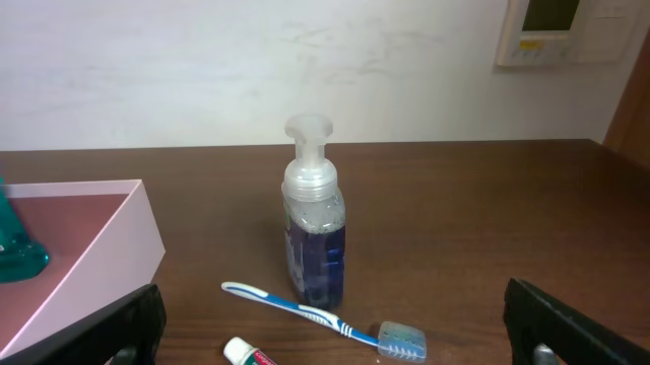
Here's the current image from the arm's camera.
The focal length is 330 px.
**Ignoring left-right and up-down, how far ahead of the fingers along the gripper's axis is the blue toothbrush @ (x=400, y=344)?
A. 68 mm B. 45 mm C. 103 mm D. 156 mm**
C

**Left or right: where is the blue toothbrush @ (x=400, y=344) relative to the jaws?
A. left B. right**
B

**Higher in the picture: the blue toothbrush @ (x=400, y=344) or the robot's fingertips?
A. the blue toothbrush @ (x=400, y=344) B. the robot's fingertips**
B

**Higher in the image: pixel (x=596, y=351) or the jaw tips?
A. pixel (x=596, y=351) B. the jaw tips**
B

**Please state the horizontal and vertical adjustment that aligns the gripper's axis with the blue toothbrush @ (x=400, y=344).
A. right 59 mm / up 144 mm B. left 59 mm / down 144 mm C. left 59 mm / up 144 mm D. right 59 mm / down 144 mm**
D

